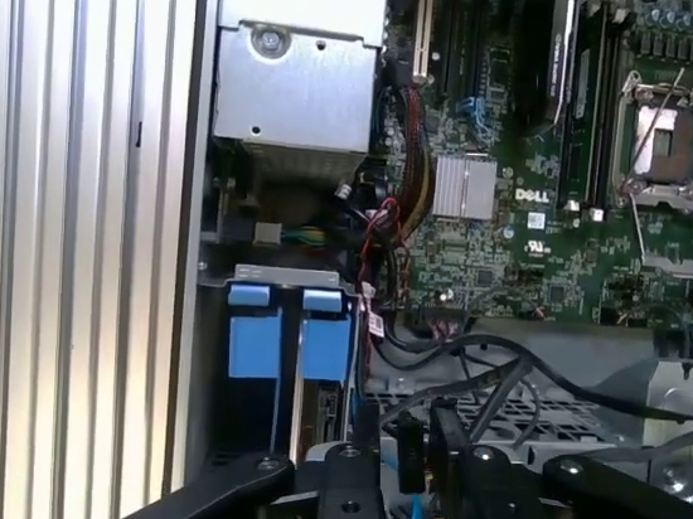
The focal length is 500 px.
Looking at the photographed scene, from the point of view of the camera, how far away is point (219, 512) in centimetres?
9.0

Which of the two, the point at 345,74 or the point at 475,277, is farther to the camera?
the point at 475,277

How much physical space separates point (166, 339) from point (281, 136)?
0.216m

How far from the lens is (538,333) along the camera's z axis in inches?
14.90

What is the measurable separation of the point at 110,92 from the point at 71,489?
27.9 centimetres

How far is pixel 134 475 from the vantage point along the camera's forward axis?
358 mm

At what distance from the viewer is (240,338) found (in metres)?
0.211

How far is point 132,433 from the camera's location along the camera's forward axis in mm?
357

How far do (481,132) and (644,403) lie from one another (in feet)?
0.677

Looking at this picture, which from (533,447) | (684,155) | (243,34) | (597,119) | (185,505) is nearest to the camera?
(185,505)

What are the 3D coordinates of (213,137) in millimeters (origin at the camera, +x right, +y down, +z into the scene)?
(-53, -49, 203)

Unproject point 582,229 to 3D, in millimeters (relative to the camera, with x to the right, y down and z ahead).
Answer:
(177, -22, 367)

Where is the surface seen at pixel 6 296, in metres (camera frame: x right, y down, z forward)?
(-0.231, 0.025, 0.344)

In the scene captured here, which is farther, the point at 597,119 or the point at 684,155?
the point at 684,155

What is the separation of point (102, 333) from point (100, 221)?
7.8cm

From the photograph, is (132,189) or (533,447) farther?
(132,189)

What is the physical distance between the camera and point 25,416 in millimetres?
348

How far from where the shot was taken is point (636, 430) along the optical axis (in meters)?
0.297

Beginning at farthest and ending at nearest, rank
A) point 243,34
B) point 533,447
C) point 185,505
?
point 533,447
point 243,34
point 185,505

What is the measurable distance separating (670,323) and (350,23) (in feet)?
1.108

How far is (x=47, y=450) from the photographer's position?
1.148 feet

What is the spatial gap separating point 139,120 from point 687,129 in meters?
0.406

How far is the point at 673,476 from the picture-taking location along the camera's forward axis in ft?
0.967
